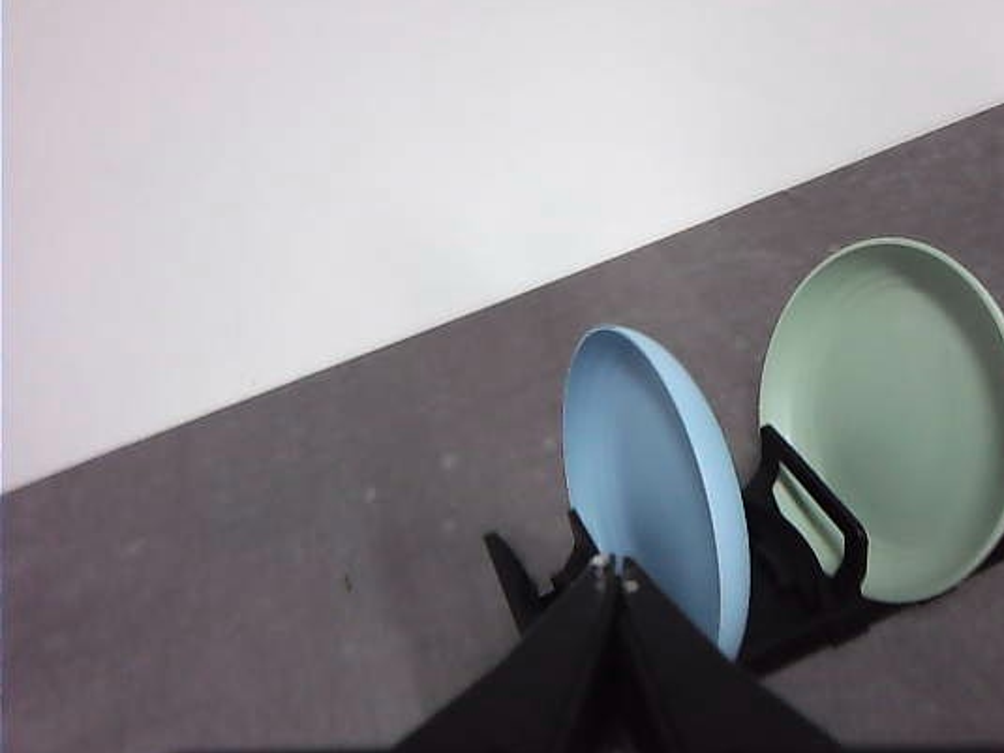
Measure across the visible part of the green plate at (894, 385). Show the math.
True size: about 19.0 cm
Edge pixels: (821, 266), (990, 548)
Size in the image = sqrt((990 - 821)^2 + (548 - 266)^2) = 329 px
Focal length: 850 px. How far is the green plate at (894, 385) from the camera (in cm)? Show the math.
Distance = focal length * true size / size in the image = 850 * 19.0 / 329 = 49.1 cm
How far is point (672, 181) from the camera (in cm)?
82.0
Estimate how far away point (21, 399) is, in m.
0.713
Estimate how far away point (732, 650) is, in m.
0.386
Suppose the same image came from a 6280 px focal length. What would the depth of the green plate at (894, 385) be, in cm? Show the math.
Distance = focal length * true size / size in the image = 6280 * 19.0 / 329 = 362.7 cm
